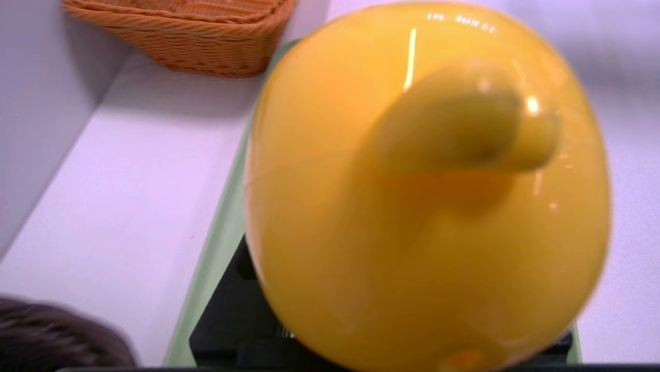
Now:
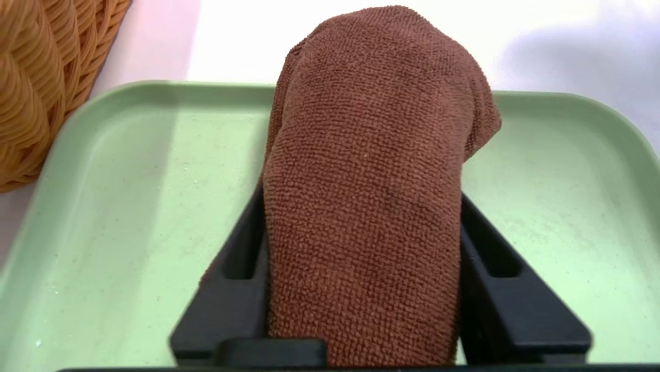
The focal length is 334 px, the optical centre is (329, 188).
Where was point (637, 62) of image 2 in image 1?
[567, 51]
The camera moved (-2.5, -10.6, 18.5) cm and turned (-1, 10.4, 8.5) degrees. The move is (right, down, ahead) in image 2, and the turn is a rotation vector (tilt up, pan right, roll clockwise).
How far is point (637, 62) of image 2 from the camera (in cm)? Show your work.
Same point in image 1: (567, 51)
Lens distortion: small
Corrected for the turn = (567, 51) rotated by (1, -10.4, -8.5) degrees = (467, 31)
Disparity in x = 467 - 637 = -170 px
Pixels from centre = 467 - 329 = 138 px
Depth = (focal length * move right - pixels from centre * move ahead) / disparity = (334 * (-2.5) - 138 * 18.5) / (-170) = (-835 - 2553) / (-170) = -3388 / (-170) = 19.9 cm
